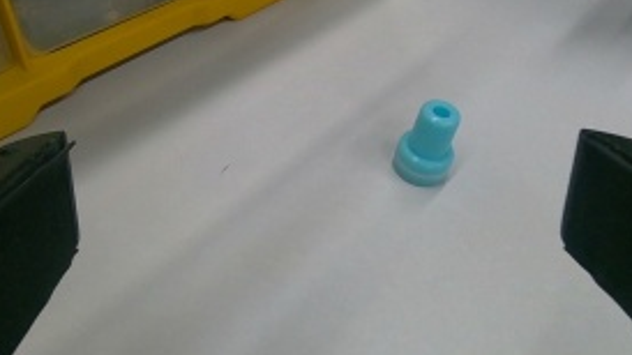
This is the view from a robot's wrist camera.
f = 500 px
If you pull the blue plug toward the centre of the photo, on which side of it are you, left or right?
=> left
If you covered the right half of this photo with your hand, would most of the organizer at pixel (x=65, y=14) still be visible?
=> yes
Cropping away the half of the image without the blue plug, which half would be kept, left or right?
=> right
